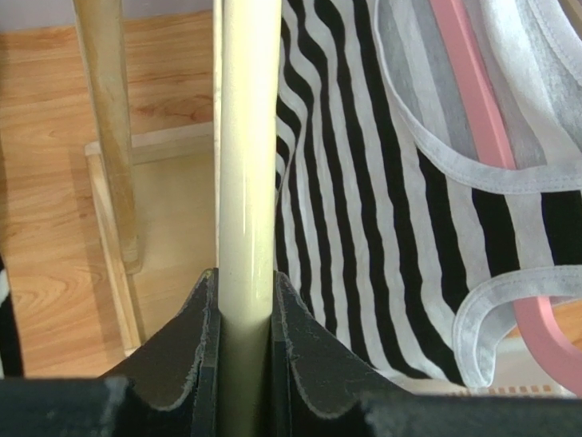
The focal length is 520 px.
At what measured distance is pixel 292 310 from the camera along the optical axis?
0.109 metres

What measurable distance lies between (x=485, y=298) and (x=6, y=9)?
1.959ft

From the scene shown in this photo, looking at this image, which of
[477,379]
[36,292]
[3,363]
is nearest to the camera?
[477,379]

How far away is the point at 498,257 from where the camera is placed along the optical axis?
251 millimetres

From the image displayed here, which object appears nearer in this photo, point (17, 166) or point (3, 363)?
point (3, 363)

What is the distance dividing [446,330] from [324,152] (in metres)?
0.179

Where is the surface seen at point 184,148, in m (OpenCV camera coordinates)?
(-0.124, -0.081, 0.593)

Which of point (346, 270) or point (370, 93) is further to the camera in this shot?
point (346, 270)

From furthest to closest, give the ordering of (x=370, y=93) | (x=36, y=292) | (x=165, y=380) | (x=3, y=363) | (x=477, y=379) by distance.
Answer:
(x=36, y=292) > (x=3, y=363) > (x=370, y=93) > (x=477, y=379) > (x=165, y=380)

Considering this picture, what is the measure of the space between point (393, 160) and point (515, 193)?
0.337 ft

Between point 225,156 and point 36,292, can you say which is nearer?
point 225,156

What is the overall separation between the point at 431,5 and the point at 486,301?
167mm

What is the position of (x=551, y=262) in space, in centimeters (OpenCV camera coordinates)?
(10.7, 1.8, 22.3)

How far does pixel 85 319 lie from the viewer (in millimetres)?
531

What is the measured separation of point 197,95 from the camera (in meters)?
0.645

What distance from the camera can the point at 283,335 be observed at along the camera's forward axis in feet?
0.312

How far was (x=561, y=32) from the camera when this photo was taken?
225mm

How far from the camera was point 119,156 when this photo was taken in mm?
283

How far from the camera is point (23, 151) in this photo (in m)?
0.568

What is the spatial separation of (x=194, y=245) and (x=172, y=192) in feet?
0.221

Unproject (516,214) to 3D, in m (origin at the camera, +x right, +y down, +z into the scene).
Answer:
(0.100, -0.002, 0.240)

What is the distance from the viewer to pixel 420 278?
310mm

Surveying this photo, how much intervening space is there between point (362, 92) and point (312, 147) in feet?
0.299
